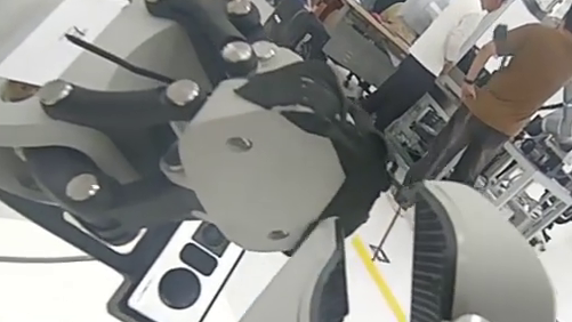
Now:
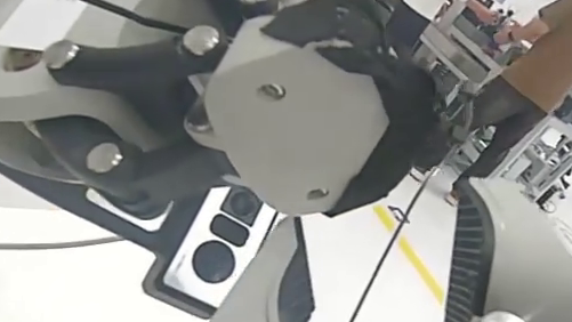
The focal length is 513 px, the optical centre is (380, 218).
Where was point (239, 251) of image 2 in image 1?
[205, 280]
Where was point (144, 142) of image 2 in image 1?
[122, 175]
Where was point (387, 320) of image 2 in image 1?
out of view
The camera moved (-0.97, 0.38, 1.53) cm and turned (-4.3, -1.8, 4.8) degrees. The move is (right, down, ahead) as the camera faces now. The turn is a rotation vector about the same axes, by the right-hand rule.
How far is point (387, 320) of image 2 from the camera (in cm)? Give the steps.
Same point in image 1: out of view, so can't triangulate
Depth ≈ 201.0 cm
